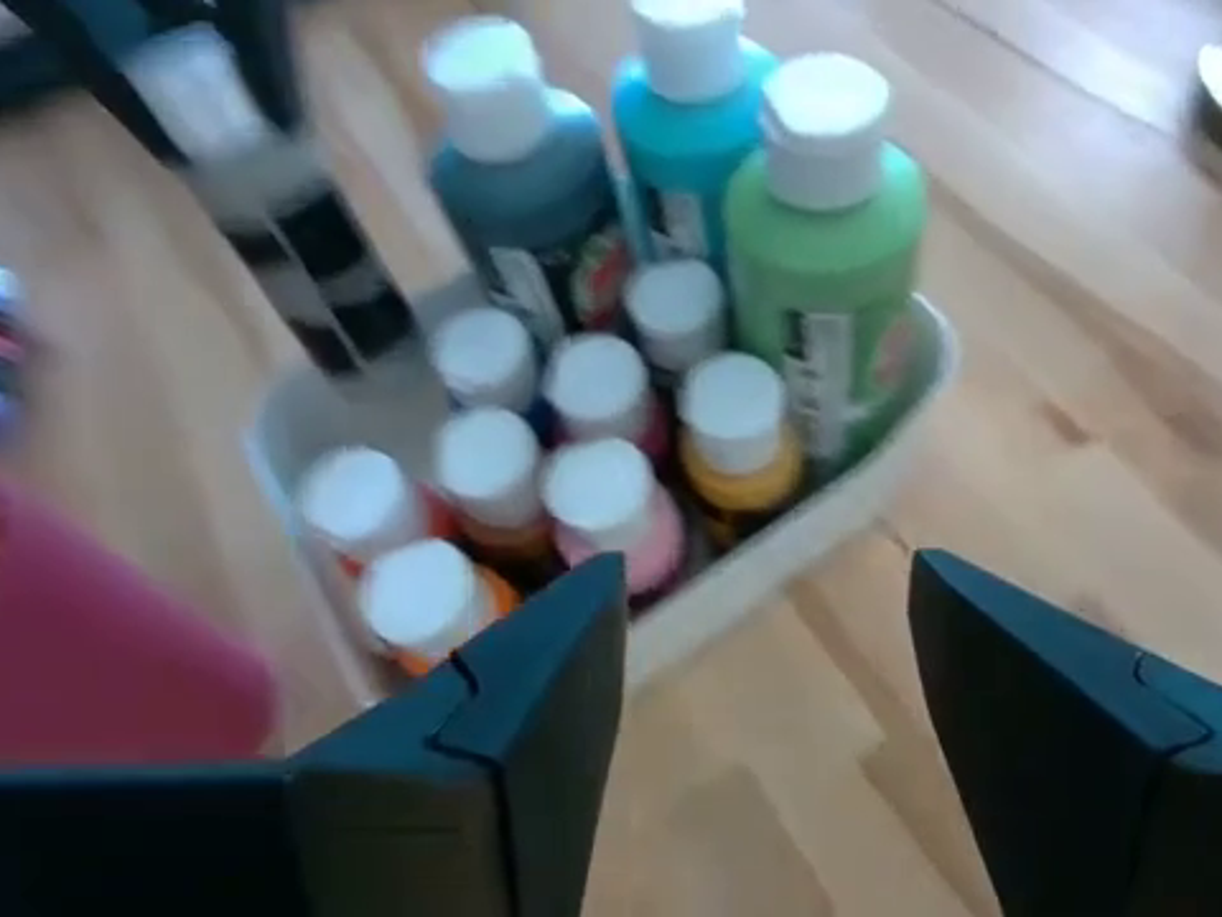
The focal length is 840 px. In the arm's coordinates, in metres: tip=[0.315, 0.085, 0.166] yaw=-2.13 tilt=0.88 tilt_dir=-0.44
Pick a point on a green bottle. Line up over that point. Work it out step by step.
Green bottle: pixel (828, 189)
Spot straight below the gripper: (826, 786)
Offset right in the picture ≈ 0.012 m
Offset up in the picture ≈ 0.104 m
Picture right, in the arm's axes = (cos(yaw), sin(yaw)) = (cos(-2.13), sin(-2.13)) = (-0.531, -0.848)
Picture up, in the arm's axes = (-sin(yaw), cos(yaw)) = (0.848, -0.531)
Move = offset right * picture right + offset up * picture up = 0.012 * (-0.531, -0.848) + 0.104 * (0.848, -0.531) = (0.082, -0.065) m
New position = tip + move = (0.315, 0.085) + (0.082, -0.065) = (0.397, 0.020) m
Distance to move = sqrt(0.082^2 + (-0.065)^2) = 0.105 m
Already lined up (within 0.02 m)? 0.105 >= 0.02, so no
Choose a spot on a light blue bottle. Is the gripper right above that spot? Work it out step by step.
Light blue bottle: pixel (688, 92)
Spot straight below the gripper: (826, 786)
Offset right in the picture ≈ -0.021 m
Offset up in the picture ≈ 0.148 m
Picture right, in the arm's axes = (cos(yaw), sin(yaw)) = (cos(-2.13), sin(-2.13)) = (-0.531, -0.848)
Picture up, in the arm's axes = (-sin(yaw), cos(yaw)) = (0.848, -0.531)
Move = offset right * picture right + offset up * picture up = -0.021 * (-0.531, -0.848) + 0.148 * (0.848, -0.531) = (0.137, -0.061) m
New position = tip + move = (0.315, 0.085) + (0.137, -0.061) = (0.452, 0.024) m
Distance to move = sqrt(0.137^2 + (-0.061)^2) = 0.150 m
Lined up (within 0.02 m)? 0.150 >= 0.02, so no
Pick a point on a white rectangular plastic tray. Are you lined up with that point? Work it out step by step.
White rectangular plastic tray: pixel (309, 421)
Spot straight below the gripper: (826, 786)
Offset right in the picture ≈ -0.166 m
Offset up in the picture ≈ 0.111 m
Picture right, in the arm's axes = (cos(yaw), sin(yaw)) = (cos(-2.13), sin(-2.13)) = (-0.531, -0.848)
Picture up, in the arm's axes = (-sin(yaw), cos(yaw)) = (0.848, -0.531)
Move = offset right * picture right + offset up * picture up = -0.166 * (-0.531, -0.848) + 0.111 * (0.848, -0.531) = (0.182, 0.082) m
New position = tip + move = (0.315, 0.085) + (0.182, 0.082) = (0.497, 0.167) m
Distance to move = sqrt(0.182^2 + 0.082^2) = 0.200 m
Lined up (within 0.02 m)? 0.200 >= 0.02, so no
